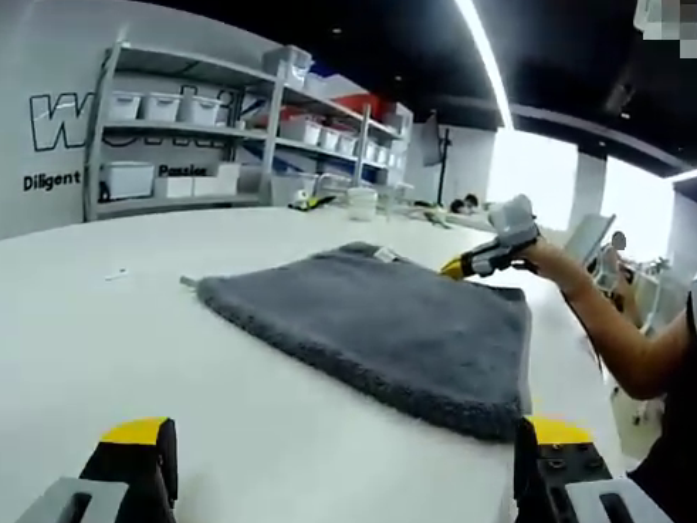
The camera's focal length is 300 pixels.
the depth at the spot at pixel 481,340 in feet?
=> 0.9
Distance from camera to the spot at pixel 361,124 minus distance to the spot at pixel 281,67: what is it in feet?
=> 5.5
Find the depth of the spot at pixel 213,232. Use feet.
=> 2.2
